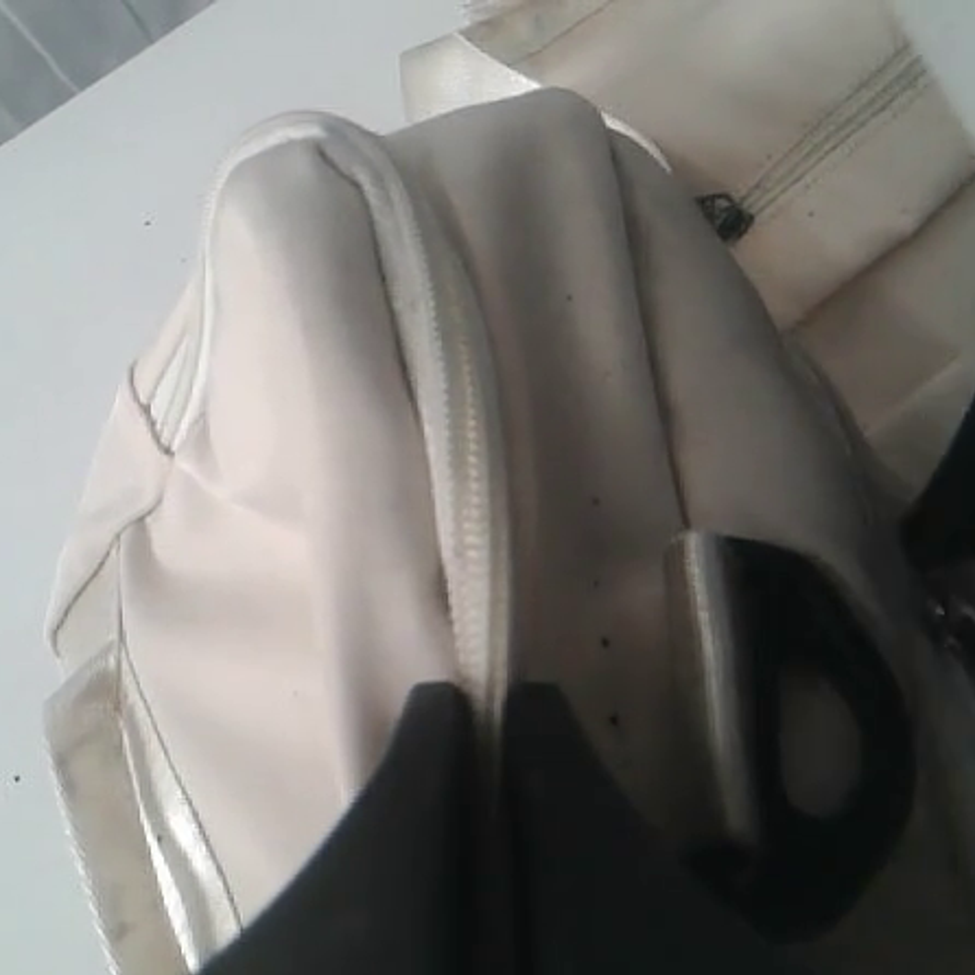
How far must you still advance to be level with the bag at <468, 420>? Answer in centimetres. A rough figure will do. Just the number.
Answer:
2
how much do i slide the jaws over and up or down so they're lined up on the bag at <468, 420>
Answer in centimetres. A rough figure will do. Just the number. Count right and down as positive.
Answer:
(+0, -3)
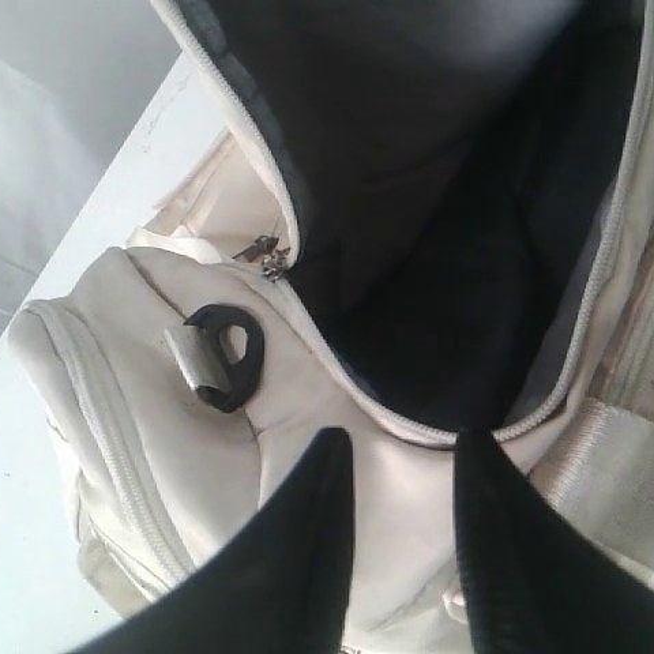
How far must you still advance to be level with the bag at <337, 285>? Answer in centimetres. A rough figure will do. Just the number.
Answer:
25
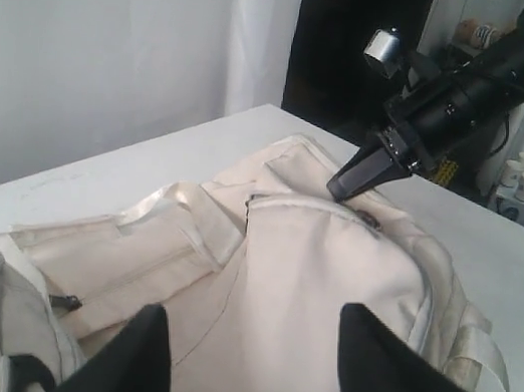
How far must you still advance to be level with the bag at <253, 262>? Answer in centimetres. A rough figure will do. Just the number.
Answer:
30
